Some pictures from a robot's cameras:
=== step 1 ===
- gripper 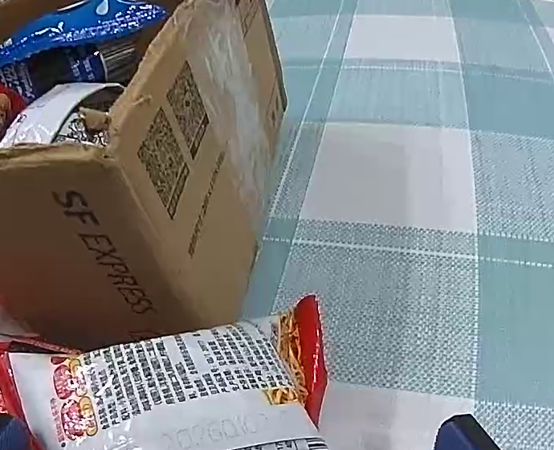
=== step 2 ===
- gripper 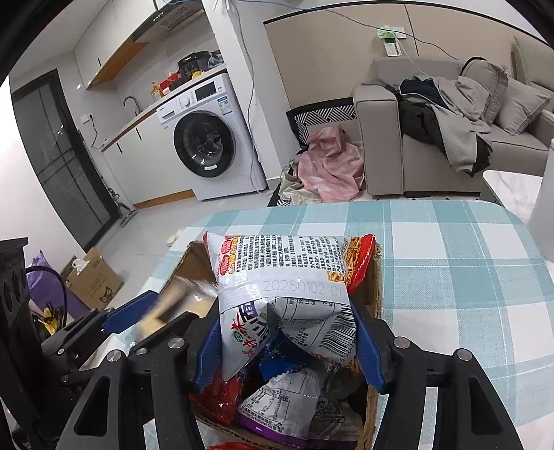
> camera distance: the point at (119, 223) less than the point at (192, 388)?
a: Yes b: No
b
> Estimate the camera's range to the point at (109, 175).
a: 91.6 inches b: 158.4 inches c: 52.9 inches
a
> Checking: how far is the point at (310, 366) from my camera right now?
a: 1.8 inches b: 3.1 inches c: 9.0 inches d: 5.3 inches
d
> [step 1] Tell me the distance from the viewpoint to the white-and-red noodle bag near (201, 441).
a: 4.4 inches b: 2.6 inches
a
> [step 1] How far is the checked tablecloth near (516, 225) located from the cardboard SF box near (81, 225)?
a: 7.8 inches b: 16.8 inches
a
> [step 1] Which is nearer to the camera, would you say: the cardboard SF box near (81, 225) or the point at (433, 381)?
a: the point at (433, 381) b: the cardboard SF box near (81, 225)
b
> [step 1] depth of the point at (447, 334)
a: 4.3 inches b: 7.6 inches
b
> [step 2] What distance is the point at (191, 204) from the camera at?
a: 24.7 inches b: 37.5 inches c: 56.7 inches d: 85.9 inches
d
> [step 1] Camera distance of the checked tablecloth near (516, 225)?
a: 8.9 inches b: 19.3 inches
a
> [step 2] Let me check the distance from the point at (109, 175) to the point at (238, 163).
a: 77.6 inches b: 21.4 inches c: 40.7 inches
a
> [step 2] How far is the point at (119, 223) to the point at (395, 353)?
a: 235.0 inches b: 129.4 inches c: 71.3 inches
b
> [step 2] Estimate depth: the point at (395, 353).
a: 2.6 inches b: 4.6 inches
a
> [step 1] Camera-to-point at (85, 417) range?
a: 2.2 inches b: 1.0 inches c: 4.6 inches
c
